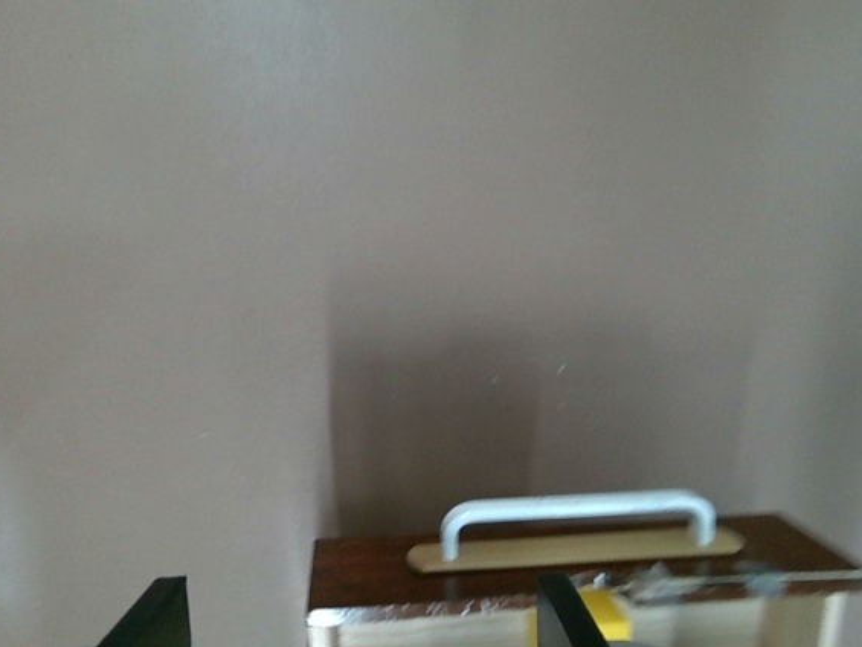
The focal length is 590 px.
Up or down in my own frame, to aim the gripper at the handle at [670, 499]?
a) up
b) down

b

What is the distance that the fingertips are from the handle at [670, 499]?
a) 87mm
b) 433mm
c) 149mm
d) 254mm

d

